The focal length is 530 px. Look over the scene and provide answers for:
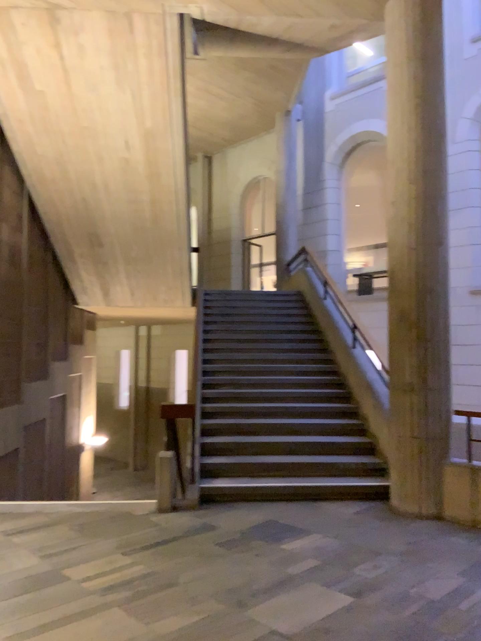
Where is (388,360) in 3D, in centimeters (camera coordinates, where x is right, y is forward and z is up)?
(134, 484, -43)

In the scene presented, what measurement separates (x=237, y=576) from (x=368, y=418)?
2059 mm

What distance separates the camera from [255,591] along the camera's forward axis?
10.5 feet

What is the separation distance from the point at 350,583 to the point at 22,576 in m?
2.07

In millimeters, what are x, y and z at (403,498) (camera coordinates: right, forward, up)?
(1445, 4719, -1630)

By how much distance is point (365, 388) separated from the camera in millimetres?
4965

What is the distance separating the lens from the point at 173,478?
16.0 ft

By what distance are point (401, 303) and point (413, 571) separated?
87.2 inches

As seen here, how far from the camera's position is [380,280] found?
496 centimetres

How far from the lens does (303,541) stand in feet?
13.2

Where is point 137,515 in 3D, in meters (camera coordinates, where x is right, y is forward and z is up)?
(-0.88, 4.64, -1.76)

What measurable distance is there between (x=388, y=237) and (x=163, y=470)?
294 centimetres

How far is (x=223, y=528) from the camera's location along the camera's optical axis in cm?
432

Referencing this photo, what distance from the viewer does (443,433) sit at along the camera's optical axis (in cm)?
464

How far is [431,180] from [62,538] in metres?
4.32

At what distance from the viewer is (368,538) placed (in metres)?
4.07

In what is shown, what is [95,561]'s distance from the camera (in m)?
3.64
